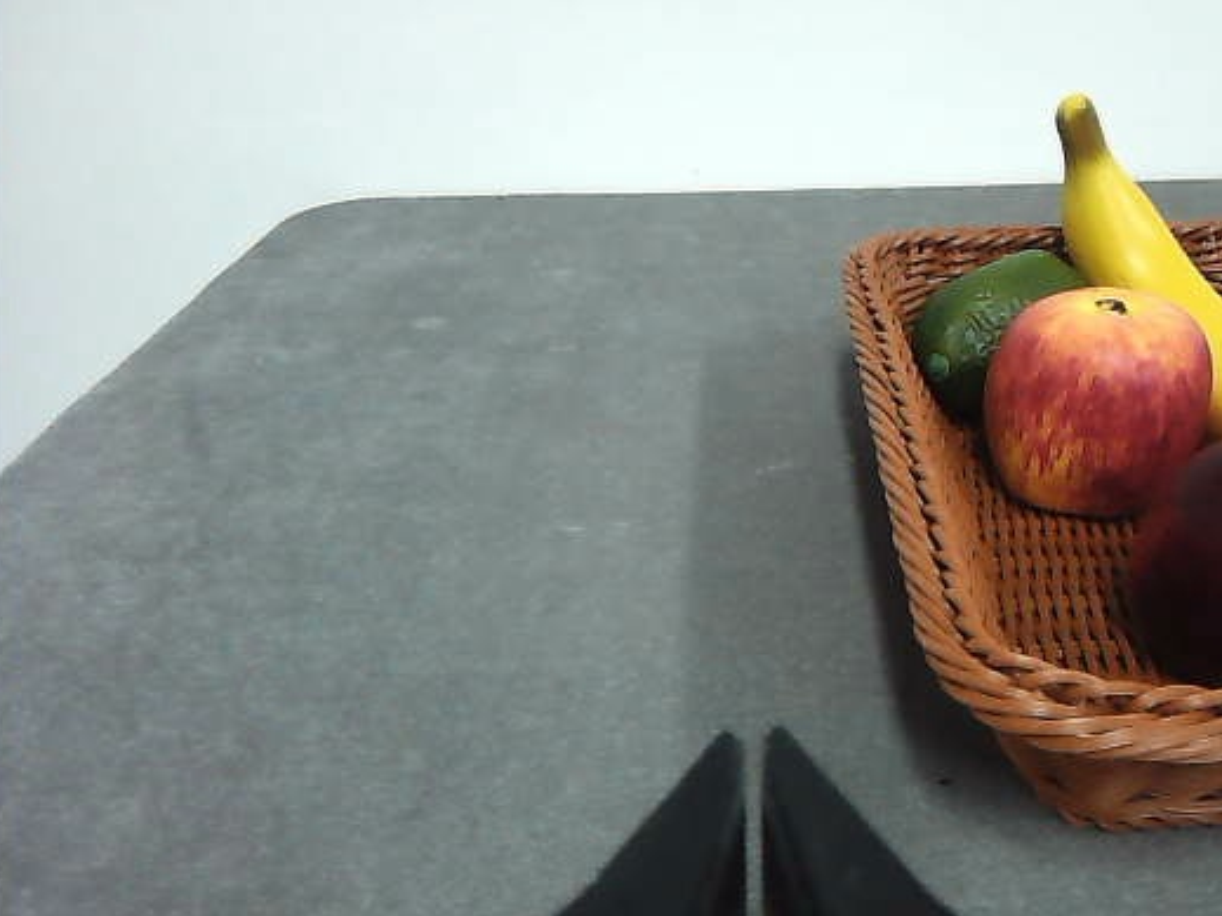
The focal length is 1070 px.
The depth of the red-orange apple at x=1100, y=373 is 32 centimeters.
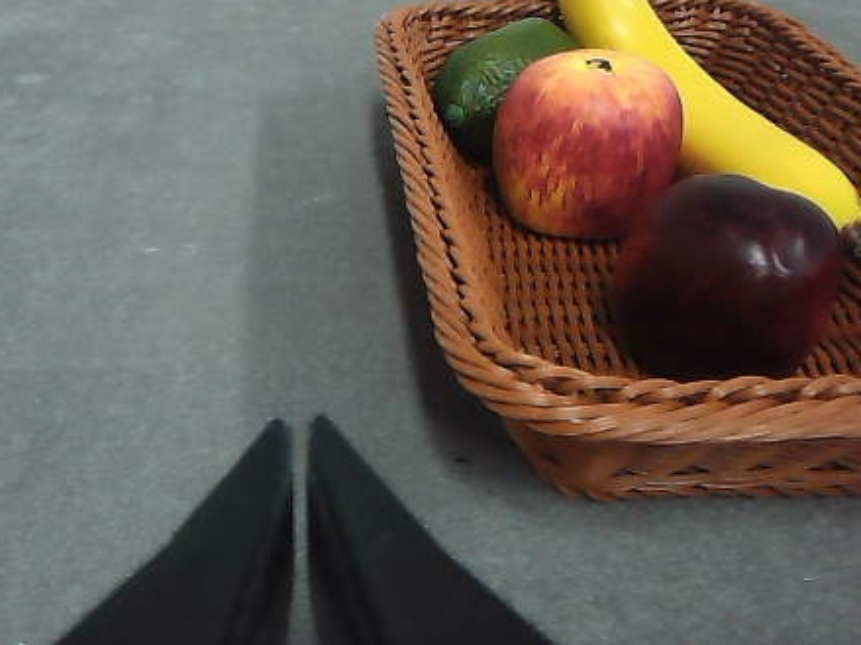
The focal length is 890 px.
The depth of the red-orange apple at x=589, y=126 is 32 centimeters.
